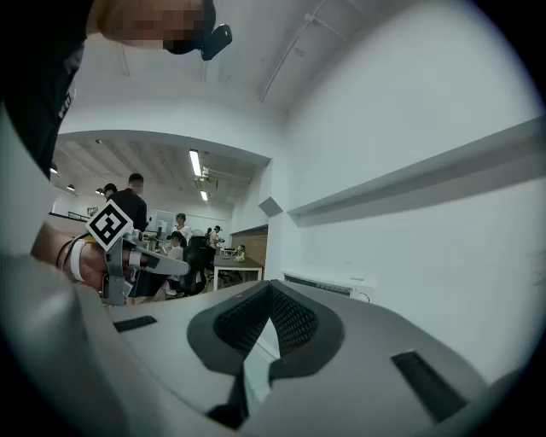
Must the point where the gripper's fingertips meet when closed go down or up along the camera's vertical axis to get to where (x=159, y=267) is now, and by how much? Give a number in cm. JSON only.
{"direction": "down", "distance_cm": 3.3}

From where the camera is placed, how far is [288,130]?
1.560 m

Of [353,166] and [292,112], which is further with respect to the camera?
[292,112]

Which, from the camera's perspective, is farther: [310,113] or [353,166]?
[310,113]

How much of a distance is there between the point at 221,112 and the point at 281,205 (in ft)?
4.767

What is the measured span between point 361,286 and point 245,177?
11.956ft

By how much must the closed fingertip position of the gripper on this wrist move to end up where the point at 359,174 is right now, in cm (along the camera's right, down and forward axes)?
(50.2, -28.3, 50.9)

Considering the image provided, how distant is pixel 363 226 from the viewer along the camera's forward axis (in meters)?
0.699

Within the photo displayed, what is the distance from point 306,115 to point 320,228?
4.025 feet

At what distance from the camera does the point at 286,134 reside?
1.621 meters

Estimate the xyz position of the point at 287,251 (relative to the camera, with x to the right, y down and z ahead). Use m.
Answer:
(0.165, 0.353, 1.250)

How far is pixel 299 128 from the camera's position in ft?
4.305

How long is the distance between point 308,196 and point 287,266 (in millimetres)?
703

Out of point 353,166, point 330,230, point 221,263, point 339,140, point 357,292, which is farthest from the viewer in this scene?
point 221,263

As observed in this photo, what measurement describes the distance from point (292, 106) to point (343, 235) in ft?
6.421

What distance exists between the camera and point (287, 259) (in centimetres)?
123.4

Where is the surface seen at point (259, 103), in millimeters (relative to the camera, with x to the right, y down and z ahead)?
(-163, -1714, 1601)

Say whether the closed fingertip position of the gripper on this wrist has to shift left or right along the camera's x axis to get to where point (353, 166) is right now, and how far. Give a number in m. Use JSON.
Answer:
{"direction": "right", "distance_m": 0.495}

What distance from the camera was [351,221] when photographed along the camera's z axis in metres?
0.778

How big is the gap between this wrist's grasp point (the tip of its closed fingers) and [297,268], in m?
1.239

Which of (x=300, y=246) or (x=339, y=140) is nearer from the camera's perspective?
(x=339, y=140)

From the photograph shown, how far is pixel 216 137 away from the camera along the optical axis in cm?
128.2

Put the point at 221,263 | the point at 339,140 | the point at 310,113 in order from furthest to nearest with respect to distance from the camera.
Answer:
the point at 221,263 > the point at 310,113 > the point at 339,140

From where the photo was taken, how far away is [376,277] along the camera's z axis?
550 millimetres

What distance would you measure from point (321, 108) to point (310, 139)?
332 mm

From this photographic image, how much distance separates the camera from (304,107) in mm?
1247

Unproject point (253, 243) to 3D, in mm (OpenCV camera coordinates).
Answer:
(-372, 619, 2814)
